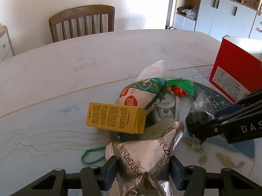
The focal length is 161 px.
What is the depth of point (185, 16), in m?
2.370
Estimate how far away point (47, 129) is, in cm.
21.6
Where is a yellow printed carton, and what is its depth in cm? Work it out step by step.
Position in the image: (116, 118)
Edge pixels: (114, 131), (118, 104)
Apparent size = sqrt((118 - 114)^2 + (131 - 104)^2) = 27 px
Physical size: about 3.1 cm
Distance from the camera = focal length * physical size / apparent size = 161 * 3.1 / 27 = 18.5 cm
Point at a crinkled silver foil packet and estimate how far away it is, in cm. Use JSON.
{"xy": [145, 164], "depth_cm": 12.8}
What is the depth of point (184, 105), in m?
0.272
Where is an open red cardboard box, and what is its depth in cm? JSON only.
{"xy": [244, 75], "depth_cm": 24.8}
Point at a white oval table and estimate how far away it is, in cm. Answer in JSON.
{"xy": [76, 64], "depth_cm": 34.0}
